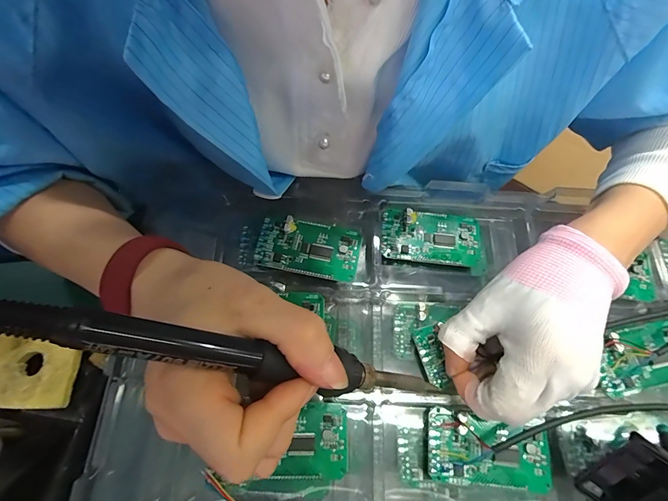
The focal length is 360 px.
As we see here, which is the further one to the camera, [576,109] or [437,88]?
[576,109]

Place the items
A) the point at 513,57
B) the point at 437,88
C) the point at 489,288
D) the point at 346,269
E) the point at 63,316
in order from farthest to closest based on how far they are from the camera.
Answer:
the point at 346,269
the point at 489,288
the point at 437,88
the point at 513,57
the point at 63,316

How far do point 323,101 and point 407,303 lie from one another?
0.149 metres

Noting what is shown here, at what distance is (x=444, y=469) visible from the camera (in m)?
0.210

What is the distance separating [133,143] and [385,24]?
17.9 centimetres

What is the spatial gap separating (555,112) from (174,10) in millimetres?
232

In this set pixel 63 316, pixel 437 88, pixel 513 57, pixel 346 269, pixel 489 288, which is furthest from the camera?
pixel 346 269

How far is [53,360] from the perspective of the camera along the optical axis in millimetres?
272

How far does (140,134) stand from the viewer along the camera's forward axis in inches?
9.53

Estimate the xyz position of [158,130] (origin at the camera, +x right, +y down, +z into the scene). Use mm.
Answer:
(-122, -84, 249)

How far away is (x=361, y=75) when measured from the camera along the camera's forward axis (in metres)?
0.197

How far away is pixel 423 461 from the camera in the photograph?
223 millimetres

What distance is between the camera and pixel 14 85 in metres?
0.177

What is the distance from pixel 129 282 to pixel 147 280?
1.2 centimetres

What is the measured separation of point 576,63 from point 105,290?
0.958 ft

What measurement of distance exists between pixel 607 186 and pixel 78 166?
13.80 inches

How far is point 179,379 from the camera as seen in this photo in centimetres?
12.9

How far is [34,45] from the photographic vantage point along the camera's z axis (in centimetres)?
17.3

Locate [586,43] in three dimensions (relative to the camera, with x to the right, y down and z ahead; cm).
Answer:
(14.2, -11.6, 19.9)

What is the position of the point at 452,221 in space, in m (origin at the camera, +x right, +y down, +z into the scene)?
(0.090, -0.022, 0.272)

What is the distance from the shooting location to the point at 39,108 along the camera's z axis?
190 mm

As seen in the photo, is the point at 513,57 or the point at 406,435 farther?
the point at 406,435

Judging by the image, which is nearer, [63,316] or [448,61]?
[63,316]
